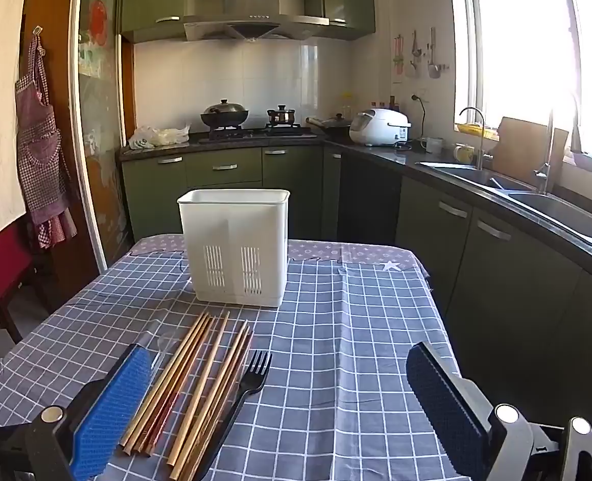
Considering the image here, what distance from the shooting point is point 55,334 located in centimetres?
35.0

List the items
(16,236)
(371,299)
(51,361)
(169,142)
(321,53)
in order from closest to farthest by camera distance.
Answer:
(51,361)
(371,299)
(16,236)
(169,142)
(321,53)

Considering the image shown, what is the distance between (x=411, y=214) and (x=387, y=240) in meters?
0.23

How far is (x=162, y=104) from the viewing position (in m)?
2.03

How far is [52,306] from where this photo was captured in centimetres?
136.5

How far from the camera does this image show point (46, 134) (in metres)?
0.96

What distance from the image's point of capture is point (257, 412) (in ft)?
0.91

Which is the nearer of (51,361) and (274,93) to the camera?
(51,361)

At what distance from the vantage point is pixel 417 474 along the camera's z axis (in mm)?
205

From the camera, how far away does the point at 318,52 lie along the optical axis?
219.1 cm

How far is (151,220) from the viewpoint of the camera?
6.090ft

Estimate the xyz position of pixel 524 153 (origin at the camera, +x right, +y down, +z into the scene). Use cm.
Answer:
(97.9, -38.6, 104.5)

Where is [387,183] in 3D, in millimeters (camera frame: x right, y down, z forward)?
(391, -248, 1294)

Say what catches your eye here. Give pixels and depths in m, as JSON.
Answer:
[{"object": "black plastic fork", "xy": [239, 405], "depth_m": 0.279}, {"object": "blue-grey checked cloth", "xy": [380, 359], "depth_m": 0.347}, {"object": "white slotted plastic utensil holder", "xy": [235, 247], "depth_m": 0.406}]

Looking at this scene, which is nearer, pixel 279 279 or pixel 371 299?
pixel 279 279

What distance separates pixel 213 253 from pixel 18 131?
129.5cm

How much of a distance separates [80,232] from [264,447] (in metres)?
1.41

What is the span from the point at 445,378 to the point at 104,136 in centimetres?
185.2
